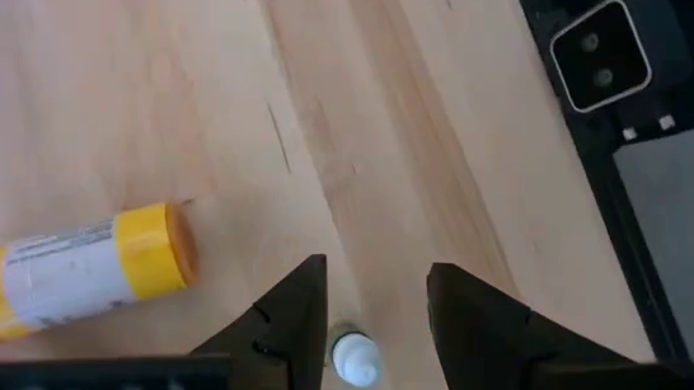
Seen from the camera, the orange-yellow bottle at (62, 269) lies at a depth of 13.6 cm.
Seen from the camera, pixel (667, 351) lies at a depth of 22.0 cm.
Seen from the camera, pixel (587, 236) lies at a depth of 22.1 cm.
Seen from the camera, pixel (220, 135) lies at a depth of 18.8 cm.
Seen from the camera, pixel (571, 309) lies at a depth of 21.3 cm.
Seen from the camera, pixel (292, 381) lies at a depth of 6.2 cm.
